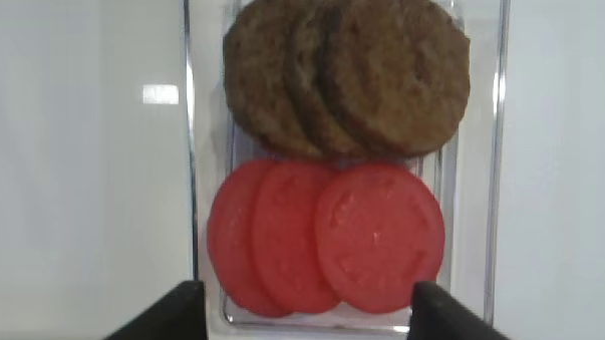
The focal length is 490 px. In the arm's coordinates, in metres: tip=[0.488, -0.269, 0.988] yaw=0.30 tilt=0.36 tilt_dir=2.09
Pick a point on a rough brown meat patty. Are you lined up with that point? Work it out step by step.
Rough brown meat patty: pixel (394, 66)
Spot straight below the gripper: (326, 261)
Error right in the image ≈ 0.031 m
Error up in the image ≈ 0.094 m
Image right, in the arm's axes = (cos(yaw), sin(yaw)) = (cos(0.30), sin(0.30)) = (0.955, 0.296)
Image up, in the arm's axes = (-sin(yaw), cos(yaw)) = (-0.296, 0.955)
Move = error right * image right + error up * image up = 0.031 * (0.955, 0.296) + 0.094 * (-0.296, 0.955) = (0.002, 0.099) m
Target = tip + move = (0.488, -0.269) + (0.002, 0.099) = (0.490, -0.170) m
Length of the move = sqrt(0.002^2 + 0.099^2) = 0.099 m
Lined up (within 0.02 m)? 0.099 >= 0.02, so no
